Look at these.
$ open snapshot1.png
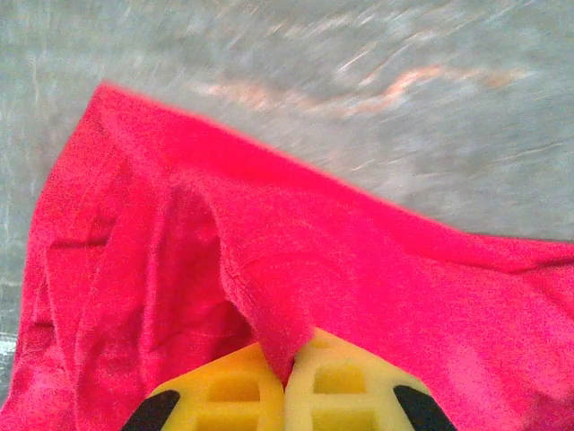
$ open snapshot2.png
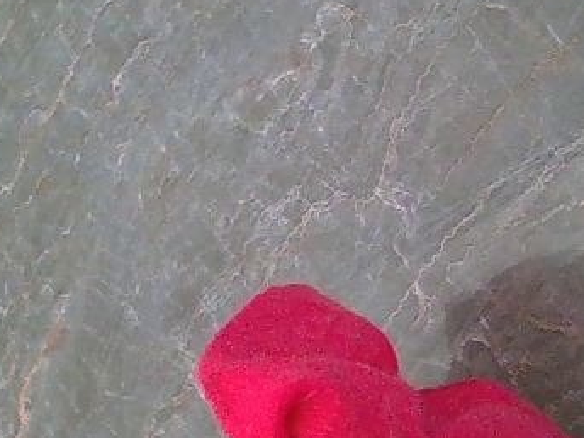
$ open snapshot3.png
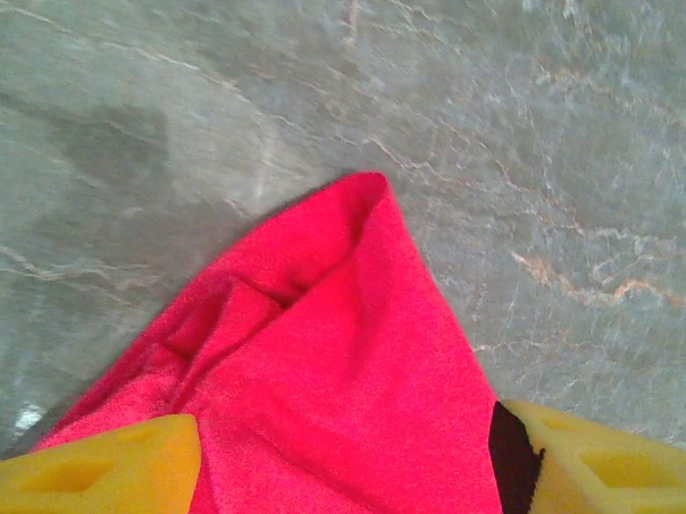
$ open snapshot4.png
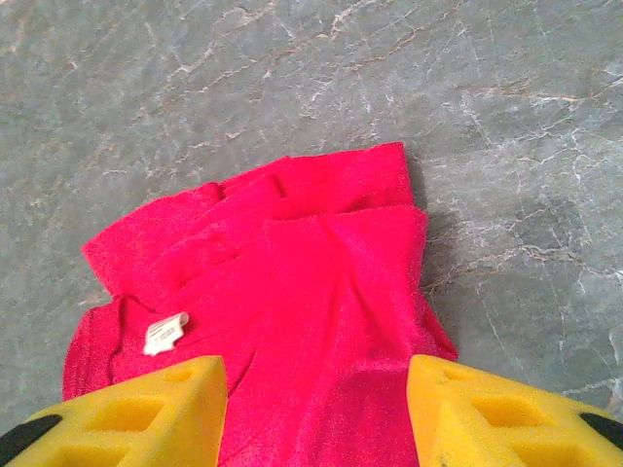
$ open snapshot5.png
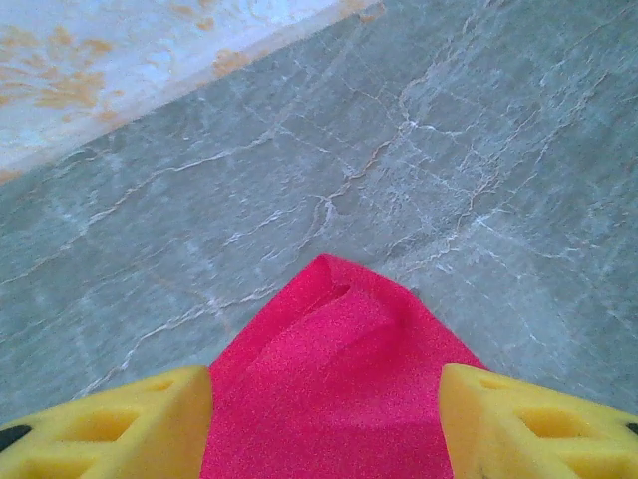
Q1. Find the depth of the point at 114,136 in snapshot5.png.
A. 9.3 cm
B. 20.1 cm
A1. B. 20.1 cm

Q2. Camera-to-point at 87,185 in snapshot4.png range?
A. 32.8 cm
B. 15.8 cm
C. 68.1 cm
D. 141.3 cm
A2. A. 32.8 cm

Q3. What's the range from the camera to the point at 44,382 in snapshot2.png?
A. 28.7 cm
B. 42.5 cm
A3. B. 42.5 cm

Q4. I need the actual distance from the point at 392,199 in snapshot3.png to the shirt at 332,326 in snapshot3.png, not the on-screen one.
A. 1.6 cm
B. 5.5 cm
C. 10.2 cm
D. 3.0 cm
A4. B. 5.5 cm

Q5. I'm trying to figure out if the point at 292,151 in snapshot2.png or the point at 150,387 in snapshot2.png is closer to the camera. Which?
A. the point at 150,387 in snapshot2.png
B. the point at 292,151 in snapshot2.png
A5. B. the point at 292,151 in snapshot2.png

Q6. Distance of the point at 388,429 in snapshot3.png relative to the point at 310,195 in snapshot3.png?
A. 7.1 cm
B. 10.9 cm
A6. B. 10.9 cm

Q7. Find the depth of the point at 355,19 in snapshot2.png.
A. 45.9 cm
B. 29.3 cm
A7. B. 29.3 cm

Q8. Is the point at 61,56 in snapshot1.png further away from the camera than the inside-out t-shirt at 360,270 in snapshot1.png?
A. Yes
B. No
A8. B. No

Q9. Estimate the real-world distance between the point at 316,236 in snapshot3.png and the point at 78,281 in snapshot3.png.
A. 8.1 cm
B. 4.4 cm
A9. A. 8.1 cm

